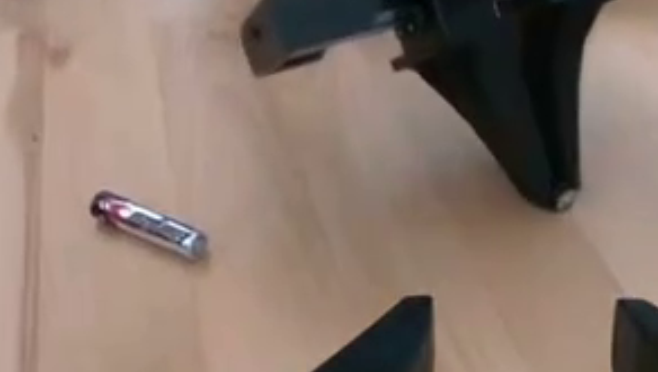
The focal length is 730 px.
camera depth of point 258,253: 25.8 centimetres.
direct distance point 481,50–point 199,253: 11.7 centimetres.
point 614,224 observed depth: 26.3 centimetres.
point 79,222 distance to camera: 27.1 centimetres.
camera range to point 219,32: 36.5 centimetres.
point 199,253 depth value: 25.8 centimetres.
depth to point 481,50: 24.2 centimetres.
point 79,222 to point 219,32 dist: 13.2 centimetres.
